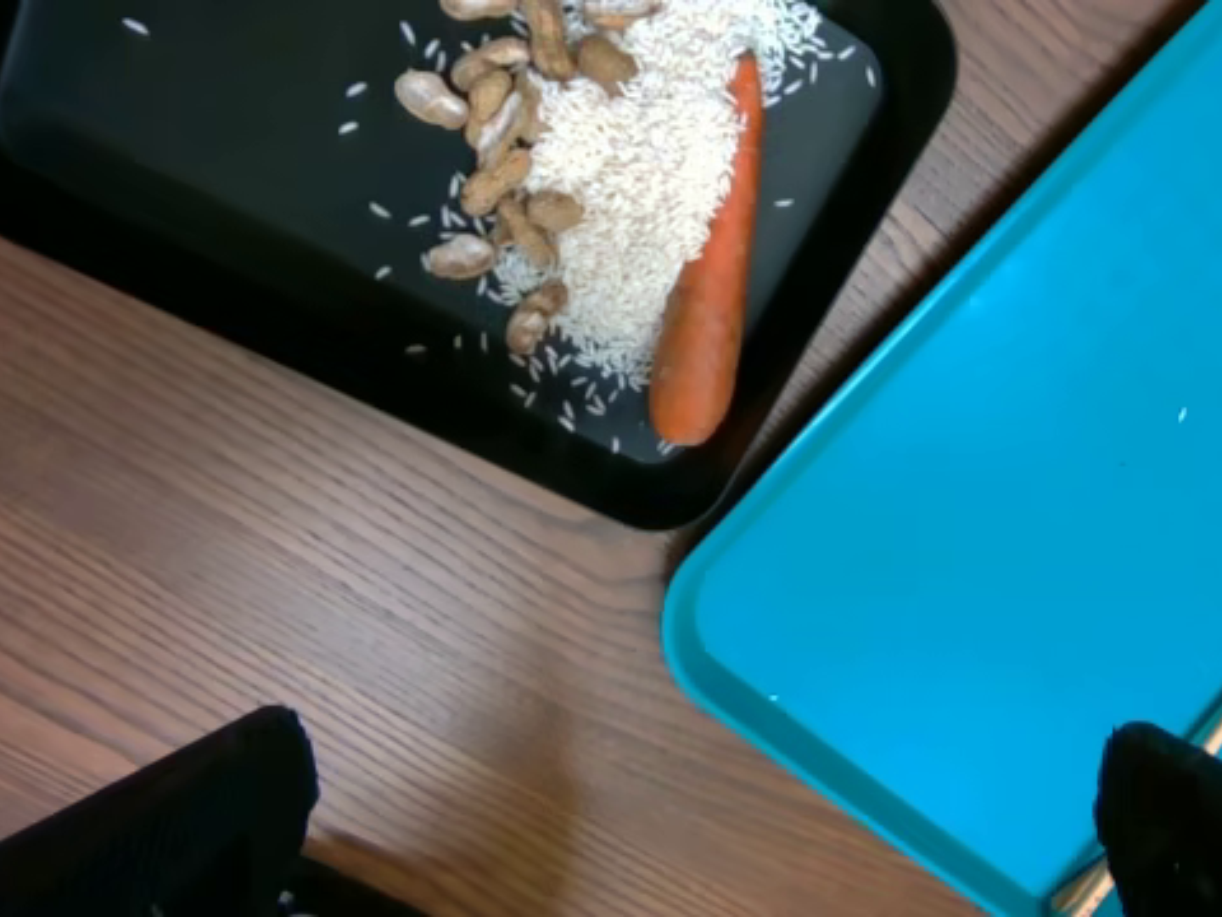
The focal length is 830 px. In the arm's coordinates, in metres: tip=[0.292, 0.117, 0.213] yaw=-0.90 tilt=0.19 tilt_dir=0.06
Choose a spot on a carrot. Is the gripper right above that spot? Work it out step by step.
Carrot: pixel (701, 332)
Where the gripper would land: (641, 378)
Offset right in the picture ≈ 0.019 m
Offset up in the picture ≈ 0.019 m
Picture right, in the arm's axes = (cos(yaw), sin(yaw)) = (cos(-0.90), sin(-0.90)) = (0.622, -0.783)
Picture up, in the arm's axes = (-sin(yaw), cos(yaw)) = (0.783, 0.622)
Move = offset right · picture right + offset up · picture up = 0.019 · (0.622, -0.783) + 0.019 · (0.783, 0.622) = (0.027, -0.003) m
New position = tip + move = (0.292, 0.117) + (0.027, -0.003) = (0.319, 0.114) m
Length of the move = √(0.027² + (-0.003)²) = 0.027 m
Lined up (within 0.02 m)? 0.027 ≥ 0.02, so no
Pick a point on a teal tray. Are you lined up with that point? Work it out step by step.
Teal tray: pixel (1195, 385)
Where the gripper would land: (641, 378)
Offset right in the picture ≈ 0.217 m
Offset up in the picture ≈ -0.005 m
Picture right, in the arm's axes = (cos(yaw), sin(yaw)) = (cos(-0.90), sin(-0.90)) = (0.622, -0.783)
Picture up, in the arm's axes = (-sin(yaw), cos(yaw)) = (0.783, 0.622)
Move = offset right · picture right + offset up · picture up = 0.217 · (0.622, -0.783) + (-0.005) · (0.783, 0.622) = (0.131, -0.173) m
New position = tip + move = (0.292, 0.117) + (0.131, -0.173) = (0.423, -0.056) m
Length of the move = √(0.131² + (-0.173)²) = 0.217 m
Lined up (within 0.02 m)? 0.217 ≥ 0.02, so no
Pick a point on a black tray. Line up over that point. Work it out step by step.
Black tray: pixel (199, 202)
Where the gripper would land: (641, 378)
Offset right in the picture ≈ -0.143 m
Offset up in the picture ≈ 0.059 m
Picture right, in the arm's axes = (cos(yaw), sin(yaw)) = (cos(-0.90), sin(-0.90)) = (0.622, -0.783)
Picture up, in the arm's axes = (-sin(yaw), cos(yaw)) = (0.783, 0.622)
Move = offset right · picture right + offset up · picture up = -0.143 · (0.622, -0.783) + 0.059 · (0.783, 0.622) = (-0.043, 0.149) m
New position = tip + move = (0.292, 0.117) + (-0.043, 0.149) = (0.249, 0.266) m
Length of the move = √((-0.043)² + 0.149²) = 0.155 m
Lined up before moving (within 0.02 m)? 0.155 ≥ 0.02, so no
